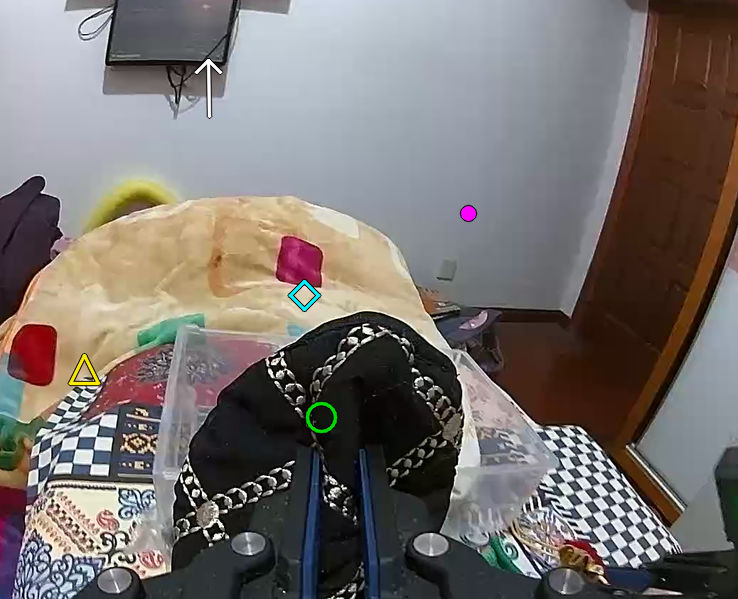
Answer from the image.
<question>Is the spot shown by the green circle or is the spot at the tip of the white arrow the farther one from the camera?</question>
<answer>the spot at the tip of the white arrow</answer>
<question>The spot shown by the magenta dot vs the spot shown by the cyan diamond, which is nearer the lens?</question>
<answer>the spot shown by the cyan diamond</answer>
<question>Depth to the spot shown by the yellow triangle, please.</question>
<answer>50.0 centimetres</answer>
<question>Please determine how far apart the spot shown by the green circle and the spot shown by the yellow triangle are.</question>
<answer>54.5 centimetres</answer>
